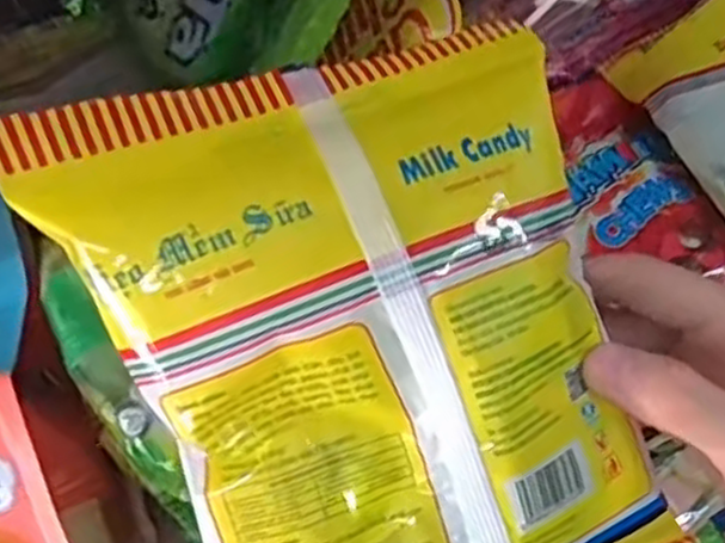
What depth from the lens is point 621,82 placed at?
45.7cm

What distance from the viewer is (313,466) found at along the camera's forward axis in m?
0.22

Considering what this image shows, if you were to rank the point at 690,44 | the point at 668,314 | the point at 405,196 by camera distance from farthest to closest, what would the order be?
1. the point at 690,44
2. the point at 668,314
3. the point at 405,196

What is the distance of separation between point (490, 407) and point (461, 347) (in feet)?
0.06

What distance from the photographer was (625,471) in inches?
9.13

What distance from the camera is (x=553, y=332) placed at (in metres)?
0.22

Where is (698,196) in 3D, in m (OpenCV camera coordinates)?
(0.170, -0.039, 0.421)

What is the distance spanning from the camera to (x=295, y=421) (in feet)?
0.74

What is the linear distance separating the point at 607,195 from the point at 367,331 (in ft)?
0.82

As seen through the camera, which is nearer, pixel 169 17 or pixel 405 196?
pixel 405 196

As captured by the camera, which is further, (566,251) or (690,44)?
(690,44)

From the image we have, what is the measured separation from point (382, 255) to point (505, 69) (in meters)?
0.07

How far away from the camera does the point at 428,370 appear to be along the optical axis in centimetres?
21.4

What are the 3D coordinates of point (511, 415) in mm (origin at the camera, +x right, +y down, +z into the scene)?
(38, 37, 214)

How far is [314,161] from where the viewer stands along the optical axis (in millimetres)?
214

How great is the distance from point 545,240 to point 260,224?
0.237 ft

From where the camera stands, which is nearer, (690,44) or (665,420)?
(665,420)

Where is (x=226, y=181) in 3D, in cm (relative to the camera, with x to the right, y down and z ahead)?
(-3.1, -2.0, 21.5)

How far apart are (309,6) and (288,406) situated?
238mm

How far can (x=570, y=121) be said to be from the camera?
0.46 m

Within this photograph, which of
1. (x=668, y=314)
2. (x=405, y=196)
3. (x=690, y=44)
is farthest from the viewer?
(x=690, y=44)

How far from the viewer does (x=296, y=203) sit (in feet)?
0.69

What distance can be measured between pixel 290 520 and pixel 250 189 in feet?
0.27
